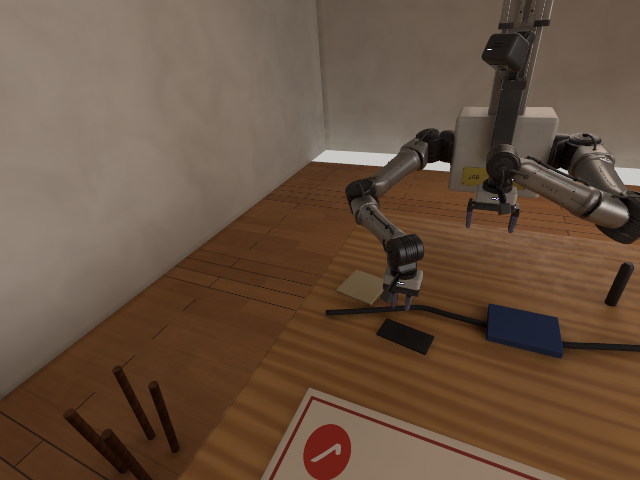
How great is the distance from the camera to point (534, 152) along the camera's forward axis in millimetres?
1131

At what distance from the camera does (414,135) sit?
447.4 centimetres

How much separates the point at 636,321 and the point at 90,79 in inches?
104.58

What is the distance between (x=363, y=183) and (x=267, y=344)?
126.1 centimetres

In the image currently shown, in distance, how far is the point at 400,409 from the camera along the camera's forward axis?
0.768m

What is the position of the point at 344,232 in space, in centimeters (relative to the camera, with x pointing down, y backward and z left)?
(-6.5, -302.2, -21.4)

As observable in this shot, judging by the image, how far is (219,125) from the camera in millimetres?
2991

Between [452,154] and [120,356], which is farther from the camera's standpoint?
[120,356]

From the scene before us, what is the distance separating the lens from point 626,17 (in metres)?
3.168

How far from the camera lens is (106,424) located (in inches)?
65.14

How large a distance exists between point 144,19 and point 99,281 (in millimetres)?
1703

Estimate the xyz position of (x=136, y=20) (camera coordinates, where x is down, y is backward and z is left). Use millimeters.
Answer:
(-1376, -2172, 1151)

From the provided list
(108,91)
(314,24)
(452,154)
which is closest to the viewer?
(452,154)

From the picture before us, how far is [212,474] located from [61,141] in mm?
1977

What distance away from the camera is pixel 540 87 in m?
3.686

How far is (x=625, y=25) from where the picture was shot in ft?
10.487

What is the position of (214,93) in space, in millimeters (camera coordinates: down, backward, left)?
(-1217, -2879, 877)

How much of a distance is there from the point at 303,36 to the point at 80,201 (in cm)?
316.5

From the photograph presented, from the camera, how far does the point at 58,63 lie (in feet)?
5.980

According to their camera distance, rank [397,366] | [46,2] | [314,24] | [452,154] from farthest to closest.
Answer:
[314,24] > [46,2] > [452,154] > [397,366]

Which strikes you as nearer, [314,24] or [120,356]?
[120,356]

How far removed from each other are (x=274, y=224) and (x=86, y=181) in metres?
1.545
